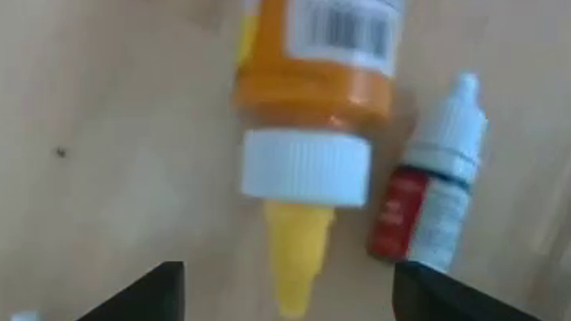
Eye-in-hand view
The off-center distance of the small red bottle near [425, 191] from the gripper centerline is 0.029 m to the right.
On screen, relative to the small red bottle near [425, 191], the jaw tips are lower.
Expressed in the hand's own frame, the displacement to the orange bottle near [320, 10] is 0.003 m to the right, 0.055 m up and 0.014 m forward.
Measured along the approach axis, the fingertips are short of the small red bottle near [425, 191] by 0.016 m.
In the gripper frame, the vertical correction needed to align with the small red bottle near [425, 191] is 0.016 m up.
